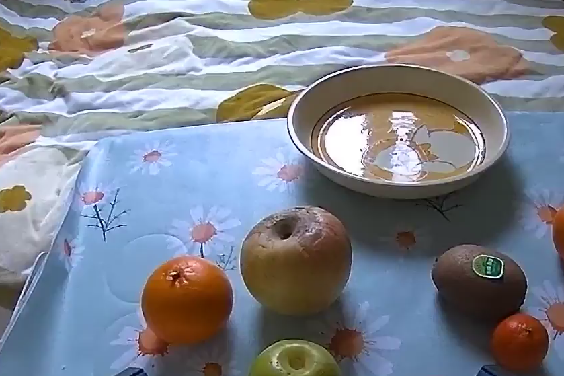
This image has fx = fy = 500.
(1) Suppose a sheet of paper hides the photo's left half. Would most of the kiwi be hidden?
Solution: No
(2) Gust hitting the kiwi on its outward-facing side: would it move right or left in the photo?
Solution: Left
